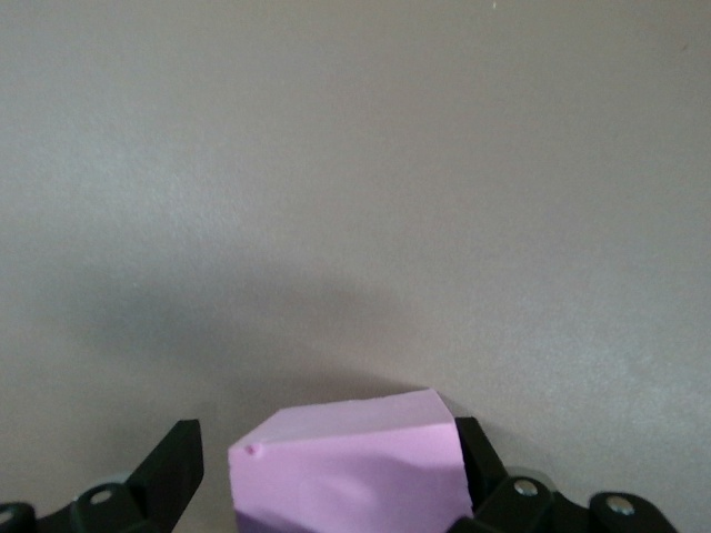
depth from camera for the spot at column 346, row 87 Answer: 19.4 centimeters.
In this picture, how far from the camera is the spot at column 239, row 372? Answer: 17.9 centimeters.
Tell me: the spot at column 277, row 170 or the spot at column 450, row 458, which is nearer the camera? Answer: The spot at column 450, row 458.
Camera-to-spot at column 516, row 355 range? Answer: 17.0 centimeters.
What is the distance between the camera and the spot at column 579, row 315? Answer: 17.0 centimeters.
